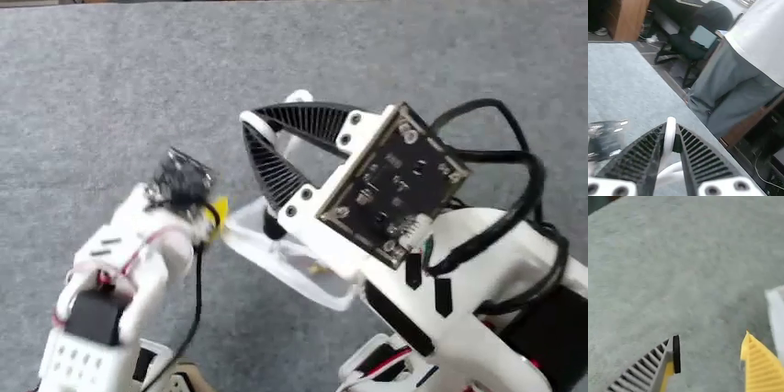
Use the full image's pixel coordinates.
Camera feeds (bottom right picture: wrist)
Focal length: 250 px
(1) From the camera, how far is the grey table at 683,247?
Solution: 31.4 centimeters
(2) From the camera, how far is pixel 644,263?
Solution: 31.7 centimeters
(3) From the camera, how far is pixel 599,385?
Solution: 24.9 centimeters
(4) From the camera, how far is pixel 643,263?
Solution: 31.8 centimeters
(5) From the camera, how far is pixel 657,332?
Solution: 26.2 centimeters
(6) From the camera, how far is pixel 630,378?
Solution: 9.5 centimeters
